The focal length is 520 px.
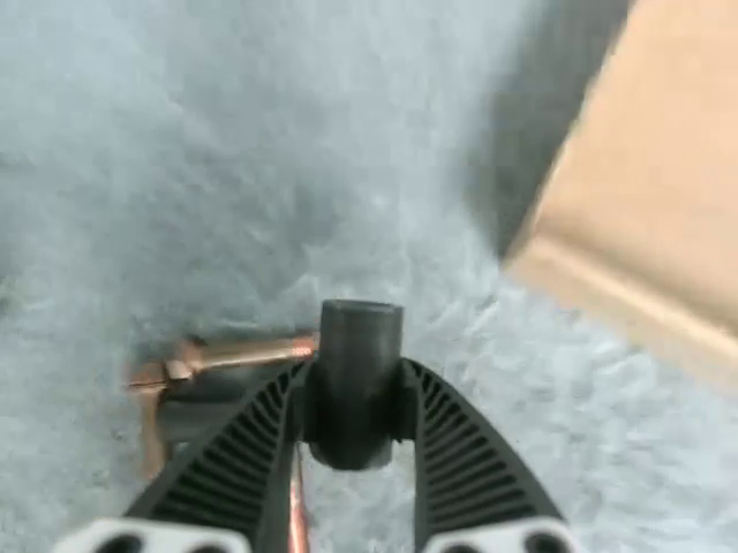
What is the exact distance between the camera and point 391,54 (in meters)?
0.215

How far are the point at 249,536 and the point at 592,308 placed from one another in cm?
15.7

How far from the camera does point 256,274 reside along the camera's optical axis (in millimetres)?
209

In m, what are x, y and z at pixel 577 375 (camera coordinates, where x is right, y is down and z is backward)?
(0.074, 0.037, -0.198)

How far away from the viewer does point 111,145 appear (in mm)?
218

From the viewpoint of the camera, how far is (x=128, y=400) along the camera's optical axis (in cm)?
20.7

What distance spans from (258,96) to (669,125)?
165 millimetres

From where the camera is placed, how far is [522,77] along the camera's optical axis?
0.211m

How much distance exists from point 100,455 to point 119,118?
13.8 cm

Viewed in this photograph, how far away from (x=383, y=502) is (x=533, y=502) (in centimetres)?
12.8

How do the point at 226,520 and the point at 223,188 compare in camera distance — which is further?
the point at 223,188

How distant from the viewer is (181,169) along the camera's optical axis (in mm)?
216

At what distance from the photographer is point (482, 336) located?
202 millimetres

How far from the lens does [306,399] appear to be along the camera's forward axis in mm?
113

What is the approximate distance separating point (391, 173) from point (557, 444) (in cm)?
12.3

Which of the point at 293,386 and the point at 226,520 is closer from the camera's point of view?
the point at 226,520

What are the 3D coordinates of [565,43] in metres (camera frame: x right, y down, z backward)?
(0.074, -0.095, -0.211)

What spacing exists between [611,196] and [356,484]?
14.8 cm

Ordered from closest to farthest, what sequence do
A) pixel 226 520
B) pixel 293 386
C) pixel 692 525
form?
pixel 226 520
pixel 293 386
pixel 692 525

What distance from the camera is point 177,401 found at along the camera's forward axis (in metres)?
0.194

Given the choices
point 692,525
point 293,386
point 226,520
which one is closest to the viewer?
point 226,520

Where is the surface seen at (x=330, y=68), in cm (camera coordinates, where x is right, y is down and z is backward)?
(-2.2, -8.7, -21.6)

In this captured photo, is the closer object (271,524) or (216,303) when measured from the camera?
(271,524)
